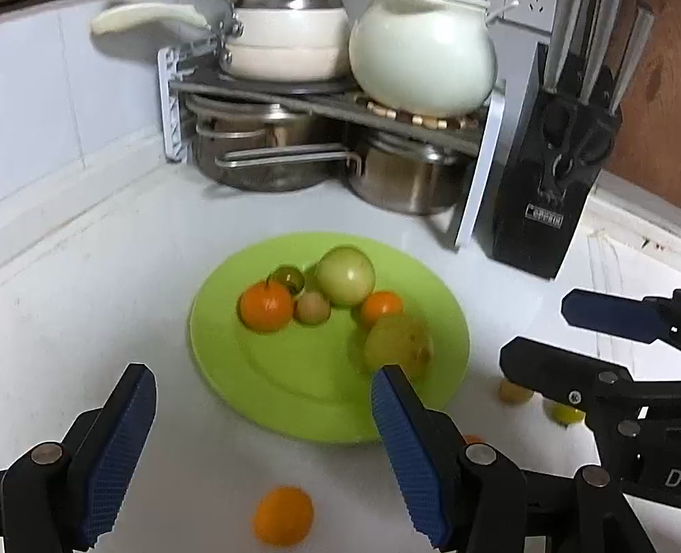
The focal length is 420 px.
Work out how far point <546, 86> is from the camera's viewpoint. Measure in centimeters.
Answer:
31.8
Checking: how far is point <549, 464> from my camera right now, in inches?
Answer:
10.5
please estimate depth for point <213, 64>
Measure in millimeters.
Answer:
478
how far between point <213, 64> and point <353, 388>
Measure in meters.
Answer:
0.432
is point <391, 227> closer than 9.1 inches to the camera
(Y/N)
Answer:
N.
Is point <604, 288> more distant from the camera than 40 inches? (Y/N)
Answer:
N.
